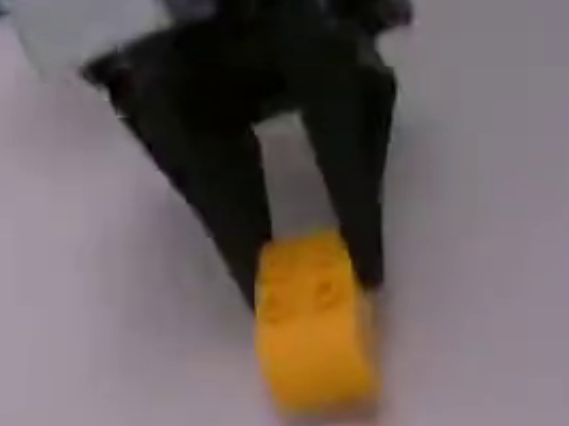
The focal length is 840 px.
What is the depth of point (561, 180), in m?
0.312
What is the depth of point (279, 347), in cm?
25.0
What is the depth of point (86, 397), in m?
0.299
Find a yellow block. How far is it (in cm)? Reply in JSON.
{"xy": [313, 315], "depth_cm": 24.9}
